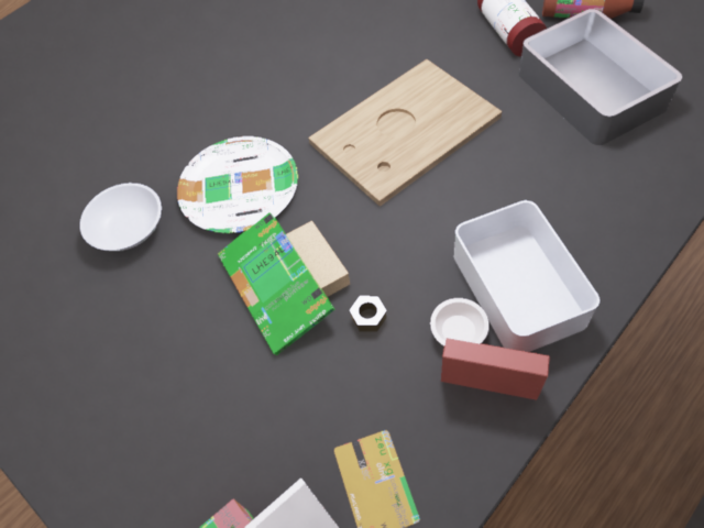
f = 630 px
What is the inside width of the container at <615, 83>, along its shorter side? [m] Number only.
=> 0.106
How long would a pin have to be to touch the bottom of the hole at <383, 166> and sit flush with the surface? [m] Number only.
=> 0.008
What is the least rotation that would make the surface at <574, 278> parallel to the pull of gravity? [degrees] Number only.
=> 0
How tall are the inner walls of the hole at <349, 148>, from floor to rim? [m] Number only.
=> 0.004
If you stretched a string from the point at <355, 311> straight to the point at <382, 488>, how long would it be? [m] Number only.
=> 0.174
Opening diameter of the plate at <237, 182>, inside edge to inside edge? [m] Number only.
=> 0.138
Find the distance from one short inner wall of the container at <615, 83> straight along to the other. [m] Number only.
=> 0.149
